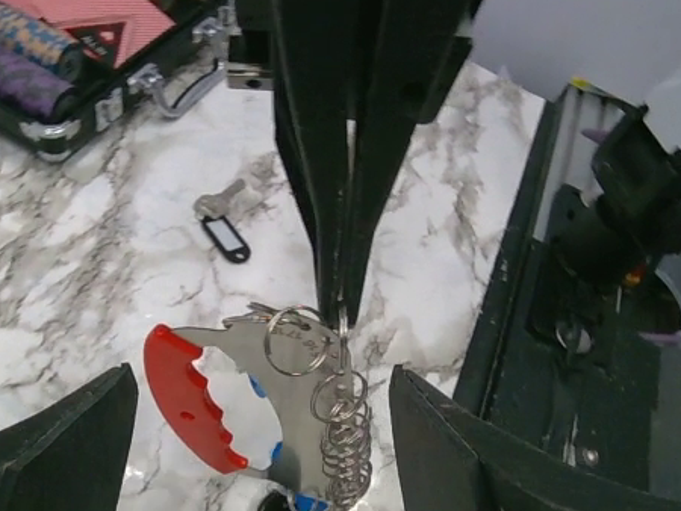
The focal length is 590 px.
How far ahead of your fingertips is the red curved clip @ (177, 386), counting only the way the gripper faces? Around 0.050 metres.
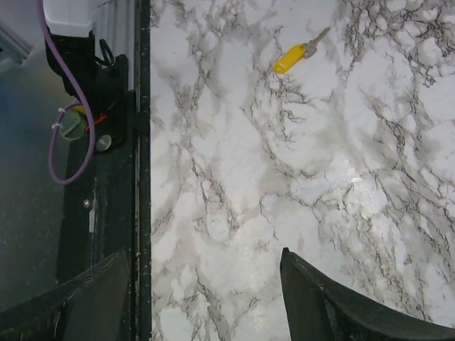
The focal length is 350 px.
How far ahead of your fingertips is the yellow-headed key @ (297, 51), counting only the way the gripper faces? Around 0.381 metres.
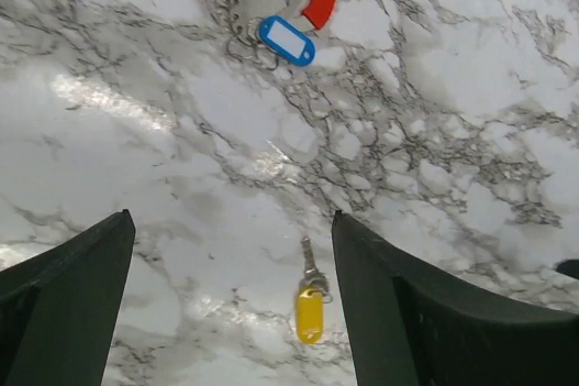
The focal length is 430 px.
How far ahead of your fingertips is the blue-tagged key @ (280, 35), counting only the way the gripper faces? Around 0.198 metres.
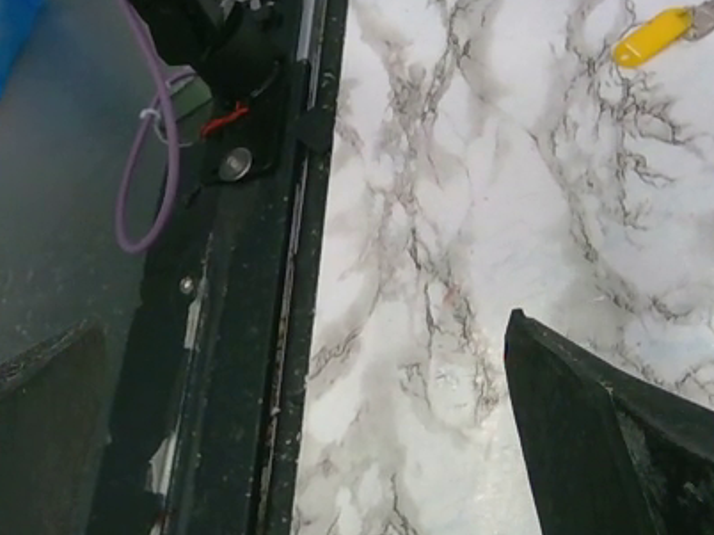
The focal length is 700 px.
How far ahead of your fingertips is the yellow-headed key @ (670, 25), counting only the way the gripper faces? Around 0.285 metres.
